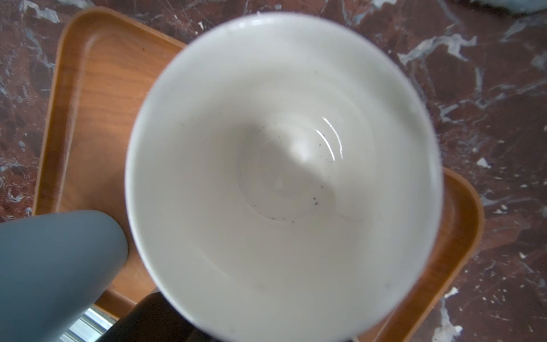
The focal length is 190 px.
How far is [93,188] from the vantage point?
0.548 feet

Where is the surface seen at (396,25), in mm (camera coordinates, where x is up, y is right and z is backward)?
(85, 81, -120)

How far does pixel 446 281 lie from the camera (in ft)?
0.414

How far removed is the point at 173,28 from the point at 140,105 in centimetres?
5.9

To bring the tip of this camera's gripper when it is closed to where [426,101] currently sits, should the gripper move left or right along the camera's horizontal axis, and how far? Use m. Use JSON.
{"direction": "right", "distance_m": 0.105}

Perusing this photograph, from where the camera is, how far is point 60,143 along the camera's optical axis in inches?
6.33

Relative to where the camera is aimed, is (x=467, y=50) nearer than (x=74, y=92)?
Yes

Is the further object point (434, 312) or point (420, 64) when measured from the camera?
point (434, 312)

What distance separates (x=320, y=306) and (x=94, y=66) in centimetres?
21.0

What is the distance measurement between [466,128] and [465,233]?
0.206 feet

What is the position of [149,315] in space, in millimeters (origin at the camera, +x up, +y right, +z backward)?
(-81, -70, -116)

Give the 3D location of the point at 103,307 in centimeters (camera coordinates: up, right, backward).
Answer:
(-11.5, -14.7, -17.5)

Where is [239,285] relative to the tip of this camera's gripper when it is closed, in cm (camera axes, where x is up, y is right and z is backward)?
(1.3, -0.9, 2.6)

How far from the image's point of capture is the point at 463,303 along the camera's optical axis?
14.2 cm

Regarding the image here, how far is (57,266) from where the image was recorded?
11.7 cm

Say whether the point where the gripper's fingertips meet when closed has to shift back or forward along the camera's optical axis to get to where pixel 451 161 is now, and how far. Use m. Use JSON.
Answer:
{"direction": "forward", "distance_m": 0.034}

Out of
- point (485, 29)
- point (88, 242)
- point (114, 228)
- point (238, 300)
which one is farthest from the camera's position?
point (114, 228)

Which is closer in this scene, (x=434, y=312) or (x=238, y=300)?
(x=238, y=300)

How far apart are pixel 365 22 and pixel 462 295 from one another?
0.631 feet

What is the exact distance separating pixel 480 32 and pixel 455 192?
0.090 metres

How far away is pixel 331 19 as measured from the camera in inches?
4.91

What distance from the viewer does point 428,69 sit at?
0.122 meters

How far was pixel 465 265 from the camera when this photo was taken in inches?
5.42

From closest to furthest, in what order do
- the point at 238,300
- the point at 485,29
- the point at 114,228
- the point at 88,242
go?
the point at 238,300, the point at 485,29, the point at 88,242, the point at 114,228

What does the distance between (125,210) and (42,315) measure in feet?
0.245

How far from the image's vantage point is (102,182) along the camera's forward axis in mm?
165

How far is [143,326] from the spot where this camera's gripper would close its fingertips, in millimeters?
76
